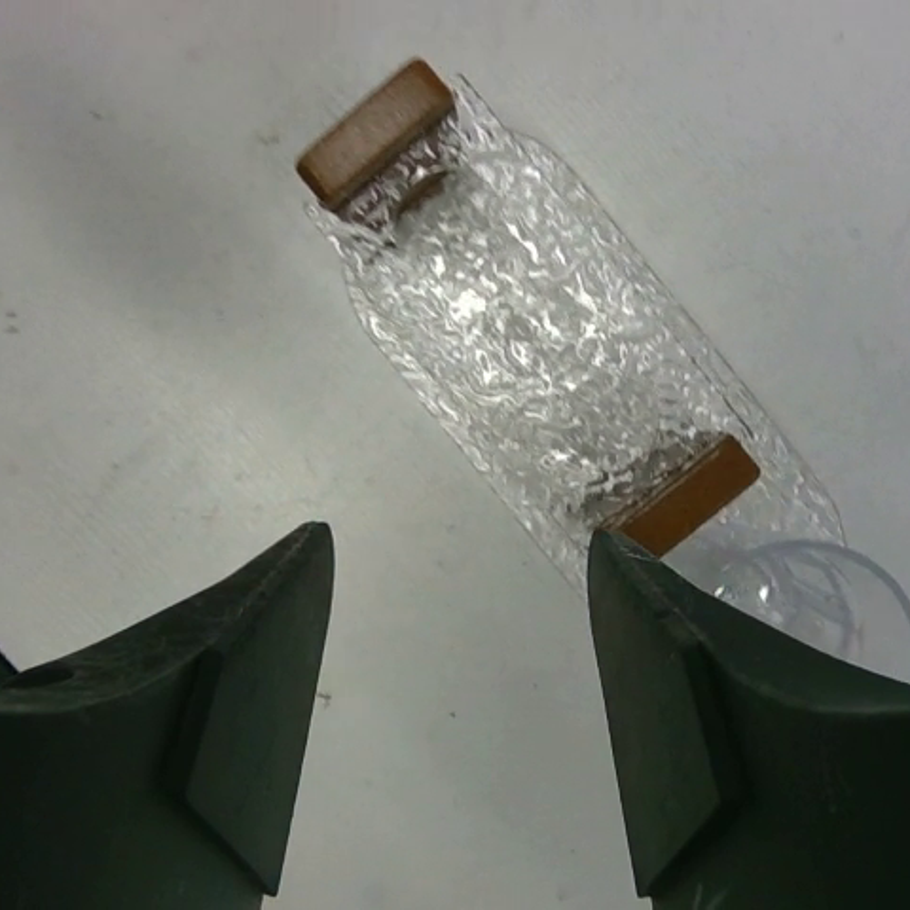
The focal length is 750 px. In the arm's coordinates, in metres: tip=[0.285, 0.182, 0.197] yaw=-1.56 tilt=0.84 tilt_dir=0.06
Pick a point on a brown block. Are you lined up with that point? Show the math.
Brown block: at (410, 103)
Where the gripper would land if lowered vertically: (485, 481)
Gap right in the image ≈ -0.025 m
Gap up in the image ≈ 0.135 m
Image right, in the arm's axes = (cos(yaw), sin(yaw)) = (cos(-1.56), sin(-1.56)) = (0.011, -1.000)
Image up, in the arm's axes = (-sin(yaw), cos(yaw)) = (1.000, 0.011)
Move = gap right × image right + gap up × image up = -0.025 × (0.011, -1.000) + 0.135 × (1.000, 0.011) = (0.135, 0.026) m
Goal = tip + move = (0.285, 0.182) + (0.135, 0.026) = (0.420, 0.208) m
Distance to move = √(0.135² + 0.026²) = 0.137 m
Lined up (within 0.02 m)? 0.137 ≥ 0.02, so no
